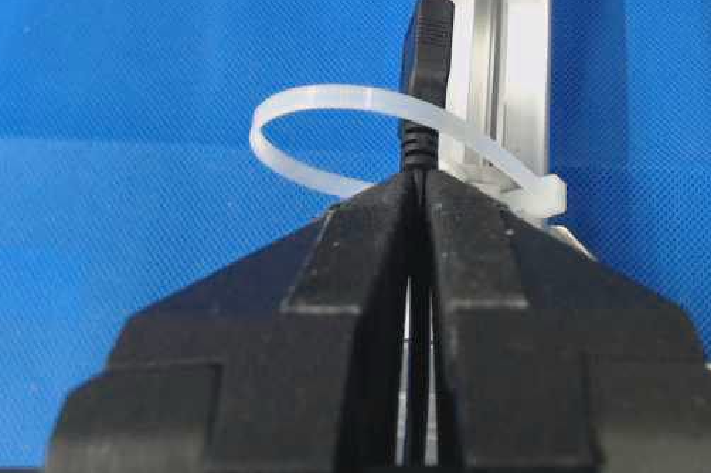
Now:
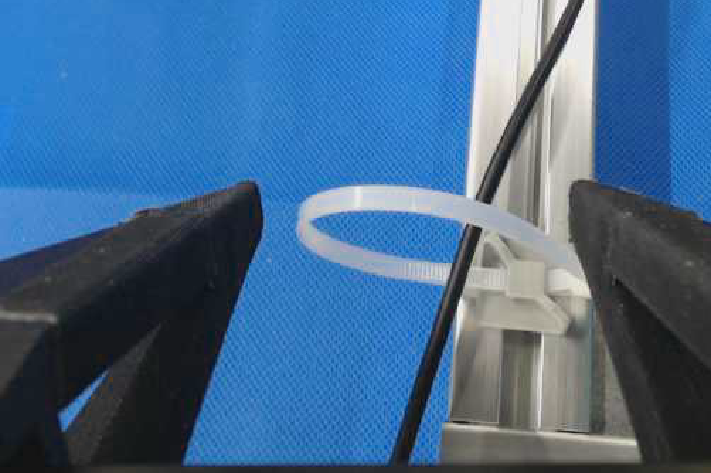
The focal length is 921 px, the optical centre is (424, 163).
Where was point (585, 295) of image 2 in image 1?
[541, 214]
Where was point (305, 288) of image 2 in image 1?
[266, 230]
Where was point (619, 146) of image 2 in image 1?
[577, 91]
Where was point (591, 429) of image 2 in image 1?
hidden
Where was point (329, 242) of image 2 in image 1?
[285, 157]
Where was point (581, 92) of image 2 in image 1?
[537, 29]
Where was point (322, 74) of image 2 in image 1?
[284, 27]
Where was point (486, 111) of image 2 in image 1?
hidden
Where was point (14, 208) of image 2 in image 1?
out of view
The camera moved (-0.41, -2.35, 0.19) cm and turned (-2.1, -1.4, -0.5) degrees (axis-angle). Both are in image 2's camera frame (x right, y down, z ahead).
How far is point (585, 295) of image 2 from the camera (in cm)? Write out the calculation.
Same point in image 1: (541, 214)
Lens distortion: small
With the camera's turn undone = (541, 214) rotated by (2.1, 1.4, 0.5) degrees = (563, 181)
Shift in y = 181 - 295 = -114 px
Pixels from centre = 181 - 163 = 18 px
Depth = (focal length * move down - pixels from centre * move ahead) / shift = (921 * (-2.35) - 18 * 0.19) / (-114) = (-2164.35 - 3.42) / (-114) = -2167.77 / (-114) = 19.0 cm
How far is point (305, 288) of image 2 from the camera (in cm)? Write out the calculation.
Same point in image 1: (266, 230)
Lens distortion: small
With the camera's turn undone = (266, 230) rotated by (2.1, 1.4, 0.5) degrees = (289, 195)
Shift in y = 195 - 288 = -93 px
Pixels from centre = 195 - 163 = 32 px
Depth = (focal length * move down - pixels from centre * move ahead) / shift = (921 * (-2.35) - 32 * 0.19) / (-93) = (-2164.35 - 6.08) / (-93) = -2170.43 / (-93) = 23.3 cm
